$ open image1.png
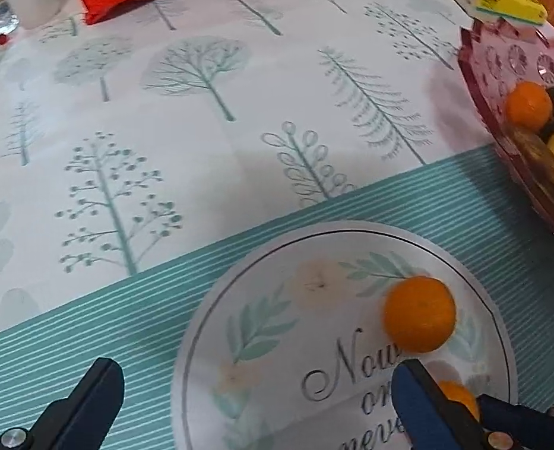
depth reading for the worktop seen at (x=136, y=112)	26.4 centimeters.
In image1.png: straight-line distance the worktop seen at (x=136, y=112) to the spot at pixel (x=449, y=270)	25.3 centimeters.
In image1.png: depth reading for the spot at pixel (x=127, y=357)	17.9 centimeters.
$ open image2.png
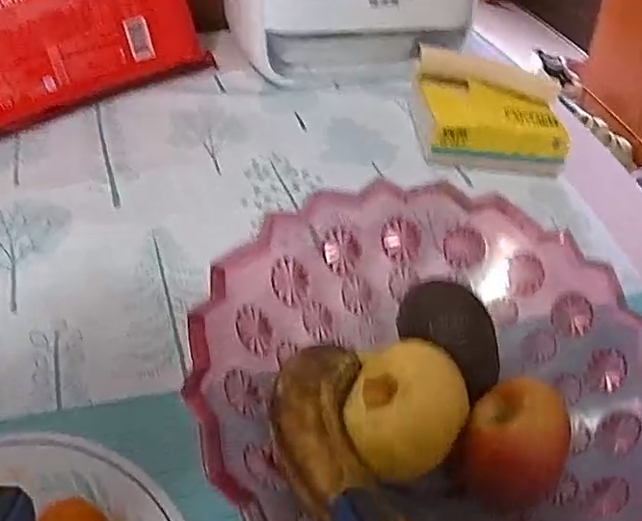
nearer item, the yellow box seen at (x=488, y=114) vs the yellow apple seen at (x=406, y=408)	The yellow apple.
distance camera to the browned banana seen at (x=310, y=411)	27.1 centimeters.
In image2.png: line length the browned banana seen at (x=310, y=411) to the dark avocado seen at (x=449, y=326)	10.2 centimeters.
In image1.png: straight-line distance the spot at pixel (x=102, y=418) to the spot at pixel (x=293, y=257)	14.3 centimeters.
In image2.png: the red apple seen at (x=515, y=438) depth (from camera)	27.0 centimeters.
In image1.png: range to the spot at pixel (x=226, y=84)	27.9 centimeters.
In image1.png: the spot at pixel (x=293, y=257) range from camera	21.0 centimeters.
